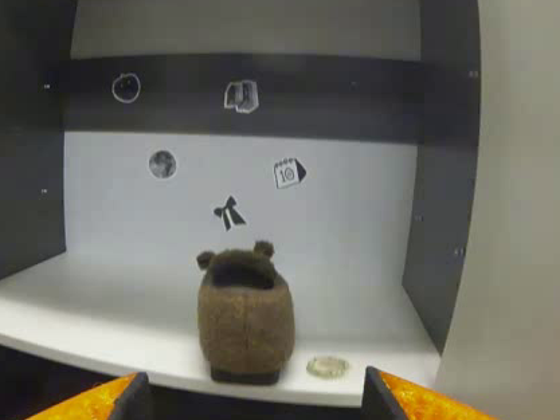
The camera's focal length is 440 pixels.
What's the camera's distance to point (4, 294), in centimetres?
I'd say 42.4 centimetres.
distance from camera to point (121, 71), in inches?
The camera is 23.8 inches from point (121, 71).
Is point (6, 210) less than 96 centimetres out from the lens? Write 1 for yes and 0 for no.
1
